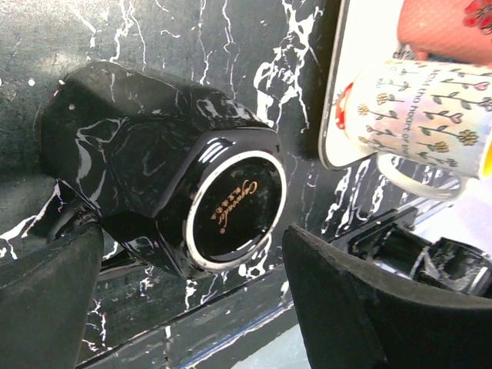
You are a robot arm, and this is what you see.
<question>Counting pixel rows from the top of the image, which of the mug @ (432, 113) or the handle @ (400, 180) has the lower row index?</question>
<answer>the mug</answer>
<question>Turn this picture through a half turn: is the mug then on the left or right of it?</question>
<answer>left</answer>
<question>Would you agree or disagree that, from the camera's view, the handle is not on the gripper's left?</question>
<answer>agree</answer>
